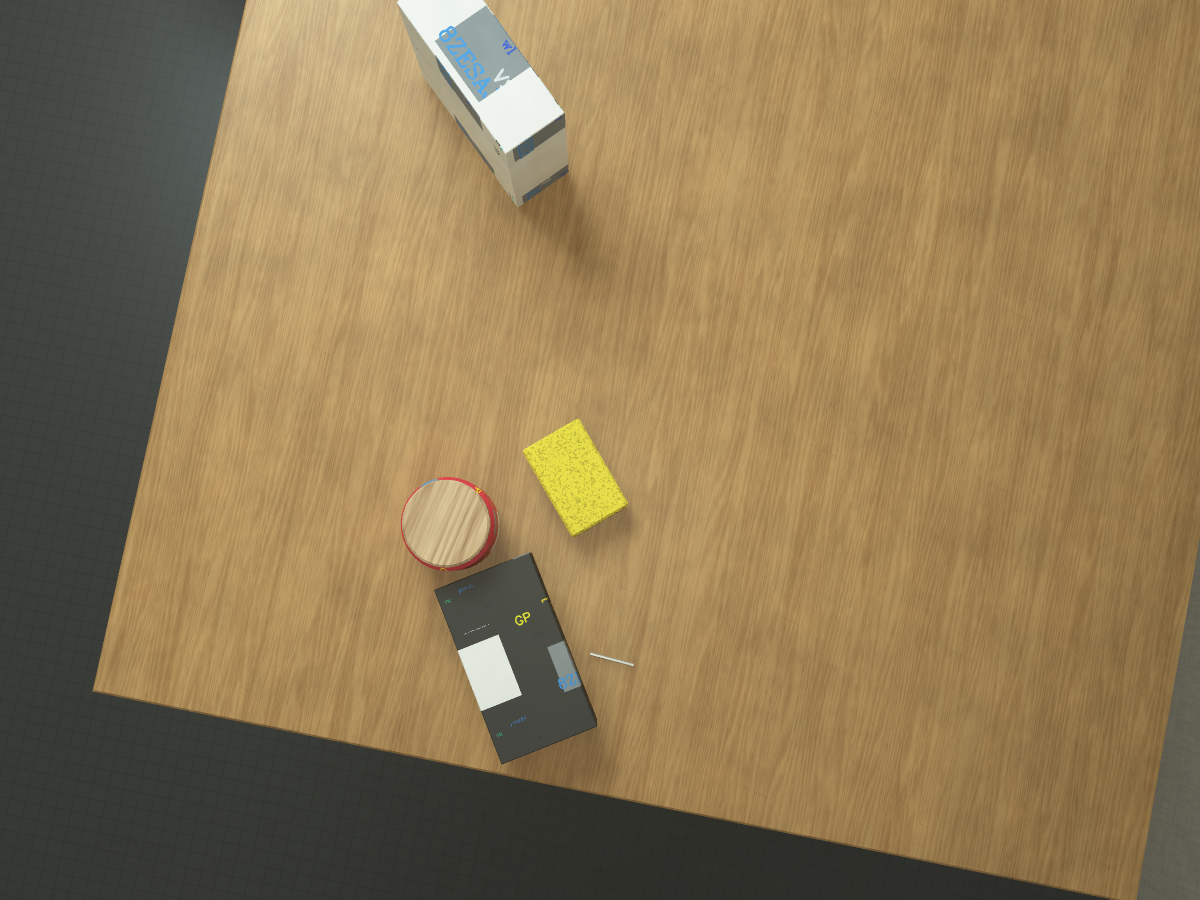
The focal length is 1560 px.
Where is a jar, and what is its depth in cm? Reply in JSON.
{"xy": [449, 524], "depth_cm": 136.1}
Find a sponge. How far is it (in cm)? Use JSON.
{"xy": [575, 478], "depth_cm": 142.9}
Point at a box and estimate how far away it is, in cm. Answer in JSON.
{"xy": [516, 657], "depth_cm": 138.6}
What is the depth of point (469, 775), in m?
2.292
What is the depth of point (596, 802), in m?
2.290
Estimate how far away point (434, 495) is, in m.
1.362
